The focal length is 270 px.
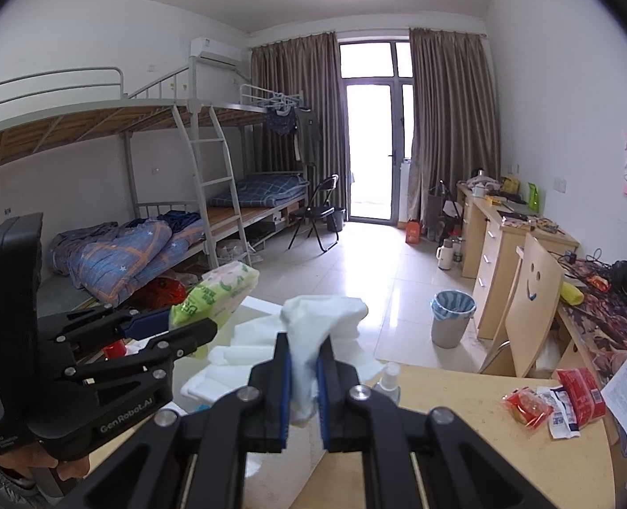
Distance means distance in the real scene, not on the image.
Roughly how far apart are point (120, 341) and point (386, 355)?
1420 mm

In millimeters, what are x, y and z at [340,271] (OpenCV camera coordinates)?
(240, 149, 2393)

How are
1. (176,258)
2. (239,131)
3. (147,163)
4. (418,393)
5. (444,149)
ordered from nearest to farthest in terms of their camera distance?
(418,393) < (176,258) < (147,163) < (444,149) < (239,131)

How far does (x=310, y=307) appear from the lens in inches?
4.86

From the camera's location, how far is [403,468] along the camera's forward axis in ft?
0.14

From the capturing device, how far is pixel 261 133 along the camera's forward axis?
3660mm

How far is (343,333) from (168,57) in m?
3.37

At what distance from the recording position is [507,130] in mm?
2218

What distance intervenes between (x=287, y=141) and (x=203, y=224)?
2.37 metres

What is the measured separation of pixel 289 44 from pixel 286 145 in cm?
156.8

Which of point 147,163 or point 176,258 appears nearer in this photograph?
point 176,258

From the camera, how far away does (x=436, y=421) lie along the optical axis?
59mm

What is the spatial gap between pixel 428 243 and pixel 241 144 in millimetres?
2847

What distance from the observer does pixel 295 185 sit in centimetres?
334.1

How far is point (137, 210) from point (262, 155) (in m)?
2.11

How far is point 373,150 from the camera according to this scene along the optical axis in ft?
11.07

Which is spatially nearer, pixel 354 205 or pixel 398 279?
pixel 398 279

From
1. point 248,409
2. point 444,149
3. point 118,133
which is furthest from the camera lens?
point 444,149

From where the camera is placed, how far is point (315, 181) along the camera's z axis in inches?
141.97

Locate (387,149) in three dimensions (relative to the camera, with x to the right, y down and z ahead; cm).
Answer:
(97.6, -138.6, 329.6)

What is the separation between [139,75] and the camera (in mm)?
1836

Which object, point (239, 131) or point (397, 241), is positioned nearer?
point (397, 241)

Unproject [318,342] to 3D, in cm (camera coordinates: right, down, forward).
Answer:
(0.2, 3.5, 10.5)
